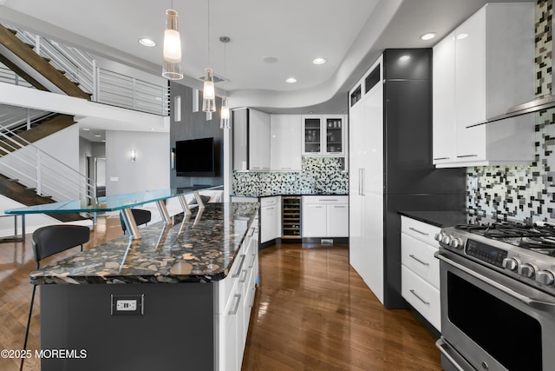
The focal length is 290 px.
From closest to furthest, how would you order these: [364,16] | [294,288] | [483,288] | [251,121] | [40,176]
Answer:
1. [483,288]
2. [364,16]
3. [294,288]
4. [251,121]
5. [40,176]

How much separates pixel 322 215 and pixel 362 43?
3.11m

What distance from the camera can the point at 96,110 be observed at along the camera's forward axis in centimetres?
689

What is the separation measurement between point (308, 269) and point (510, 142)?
263 centimetres

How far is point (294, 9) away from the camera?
2.56 m

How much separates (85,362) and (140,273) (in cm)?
38

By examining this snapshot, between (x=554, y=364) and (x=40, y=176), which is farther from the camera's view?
(x=40, y=176)

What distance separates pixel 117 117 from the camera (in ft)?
24.1

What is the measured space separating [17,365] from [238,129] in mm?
4130

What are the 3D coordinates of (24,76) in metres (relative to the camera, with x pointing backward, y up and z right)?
(-6.29, 2.37, -5.47)

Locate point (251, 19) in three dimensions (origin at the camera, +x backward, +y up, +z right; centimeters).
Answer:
(-272, 155, -25)

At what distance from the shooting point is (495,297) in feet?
4.59

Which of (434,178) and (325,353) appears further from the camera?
(434,178)

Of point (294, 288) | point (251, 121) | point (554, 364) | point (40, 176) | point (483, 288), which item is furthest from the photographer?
point (40, 176)

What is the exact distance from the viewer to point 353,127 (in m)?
3.71

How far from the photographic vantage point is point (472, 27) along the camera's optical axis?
2.14 m

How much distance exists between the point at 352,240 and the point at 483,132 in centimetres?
219

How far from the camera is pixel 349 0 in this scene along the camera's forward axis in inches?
94.8

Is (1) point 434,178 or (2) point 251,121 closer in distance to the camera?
(1) point 434,178

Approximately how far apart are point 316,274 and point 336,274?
26 centimetres

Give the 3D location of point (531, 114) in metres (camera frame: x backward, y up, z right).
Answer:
(-2.04, 0.50, 1.78)

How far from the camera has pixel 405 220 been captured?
263 centimetres

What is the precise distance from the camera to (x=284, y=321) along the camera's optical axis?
8.21 feet
